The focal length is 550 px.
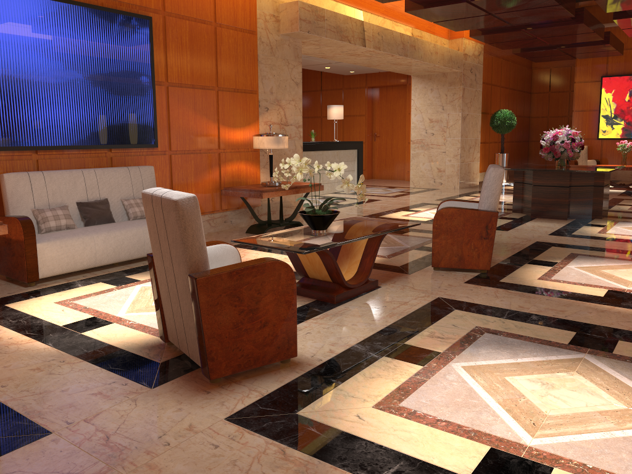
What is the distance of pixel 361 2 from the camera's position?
9.66m

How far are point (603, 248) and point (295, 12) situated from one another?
506cm

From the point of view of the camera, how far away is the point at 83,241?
4.93 metres

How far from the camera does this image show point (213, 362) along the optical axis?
8.85ft

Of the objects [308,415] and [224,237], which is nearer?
[308,415]

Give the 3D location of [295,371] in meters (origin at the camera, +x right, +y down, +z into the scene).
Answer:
(-0.11, 0.83, 2.91)

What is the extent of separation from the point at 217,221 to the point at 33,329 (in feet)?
12.6

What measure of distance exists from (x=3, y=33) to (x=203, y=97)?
7.96 feet

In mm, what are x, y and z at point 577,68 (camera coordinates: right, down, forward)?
(7413, -4167, 15510)

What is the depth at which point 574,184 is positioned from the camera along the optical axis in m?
8.12

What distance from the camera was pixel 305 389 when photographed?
270 cm

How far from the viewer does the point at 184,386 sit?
2735mm

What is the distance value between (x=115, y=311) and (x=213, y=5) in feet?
14.7

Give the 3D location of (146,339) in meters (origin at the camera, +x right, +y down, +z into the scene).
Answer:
(-1.05, 0.77, 3.39)

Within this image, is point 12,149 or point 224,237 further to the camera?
point 224,237

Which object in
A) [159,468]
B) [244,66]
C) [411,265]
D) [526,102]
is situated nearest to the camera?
[159,468]

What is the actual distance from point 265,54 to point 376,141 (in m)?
8.76

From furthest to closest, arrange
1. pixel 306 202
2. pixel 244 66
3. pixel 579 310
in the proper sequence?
pixel 306 202, pixel 244 66, pixel 579 310

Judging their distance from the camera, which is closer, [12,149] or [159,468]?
[159,468]

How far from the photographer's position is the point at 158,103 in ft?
20.8

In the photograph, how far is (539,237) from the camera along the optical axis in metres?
6.69

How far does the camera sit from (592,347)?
126 inches

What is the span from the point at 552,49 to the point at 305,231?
11.2 meters
